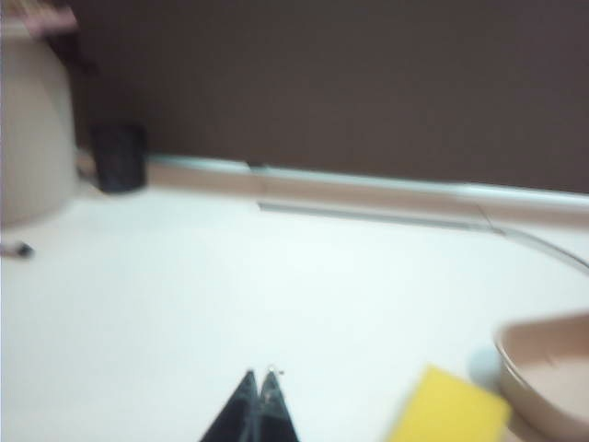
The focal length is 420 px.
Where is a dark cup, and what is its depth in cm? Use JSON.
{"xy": [117, 142], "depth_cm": 61.3}
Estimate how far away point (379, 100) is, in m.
0.678
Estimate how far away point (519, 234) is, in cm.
65.7
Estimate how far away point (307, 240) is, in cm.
58.1
